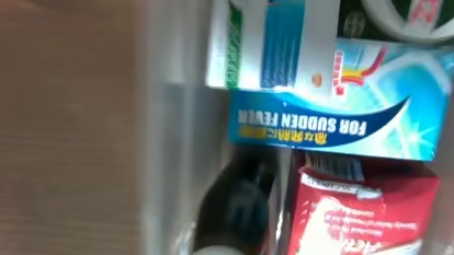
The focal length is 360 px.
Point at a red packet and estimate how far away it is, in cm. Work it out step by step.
Location: (359, 218)
Edges: (292, 224), (420, 248)
Apparent size = √((420 − 292)² + (248 − 224)²) = 130 px
Physical size ≈ 6.4 cm
Distance from the camera = focal length × physical size / apparent size = 360 × 6.4 / 130 = 17.7 cm
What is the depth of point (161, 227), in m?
0.23
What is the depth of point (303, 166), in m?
0.17
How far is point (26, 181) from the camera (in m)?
0.23
